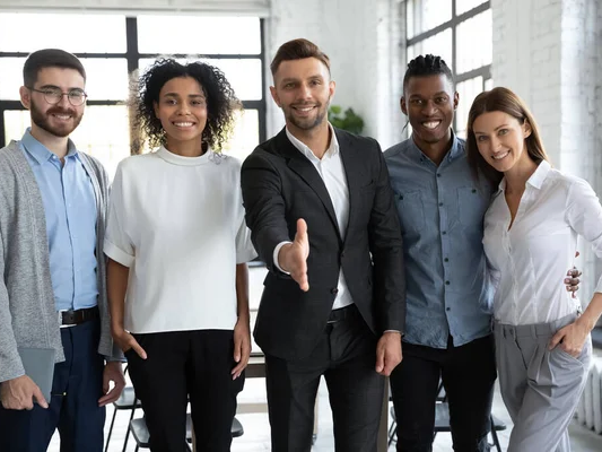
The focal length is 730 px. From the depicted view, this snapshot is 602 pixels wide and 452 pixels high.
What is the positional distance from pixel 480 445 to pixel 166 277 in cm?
118

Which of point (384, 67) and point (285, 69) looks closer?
point (285, 69)

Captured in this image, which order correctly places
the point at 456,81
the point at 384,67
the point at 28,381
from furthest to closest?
the point at 384,67, the point at 456,81, the point at 28,381

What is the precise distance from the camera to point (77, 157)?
243 cm

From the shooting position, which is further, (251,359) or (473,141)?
(251,359)

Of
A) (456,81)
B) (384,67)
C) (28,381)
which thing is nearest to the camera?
(28,381)

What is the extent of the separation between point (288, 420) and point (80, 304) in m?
0.76

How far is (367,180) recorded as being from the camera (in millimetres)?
2239

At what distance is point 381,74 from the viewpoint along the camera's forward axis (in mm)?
7940

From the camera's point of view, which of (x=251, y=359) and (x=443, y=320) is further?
(x=251, y=359)

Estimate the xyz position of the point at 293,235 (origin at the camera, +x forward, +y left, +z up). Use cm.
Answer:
(216, 2, -3)

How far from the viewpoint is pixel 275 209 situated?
6.75 ft

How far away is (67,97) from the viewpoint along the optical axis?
2.35 meters

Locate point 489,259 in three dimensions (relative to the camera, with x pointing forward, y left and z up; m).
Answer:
(2.40, -0.62, -0.11)

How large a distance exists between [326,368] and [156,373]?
51cm

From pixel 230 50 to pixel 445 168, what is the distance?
707 centimetres

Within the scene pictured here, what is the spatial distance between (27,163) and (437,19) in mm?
5599

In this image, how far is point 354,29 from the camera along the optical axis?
8.68 meters

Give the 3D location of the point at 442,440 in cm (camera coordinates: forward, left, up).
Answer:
(427, -82, -124)

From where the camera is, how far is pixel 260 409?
156 inches

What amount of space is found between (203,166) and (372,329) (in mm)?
722

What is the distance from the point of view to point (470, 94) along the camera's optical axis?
254 inches

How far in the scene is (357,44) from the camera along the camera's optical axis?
8.62 metres
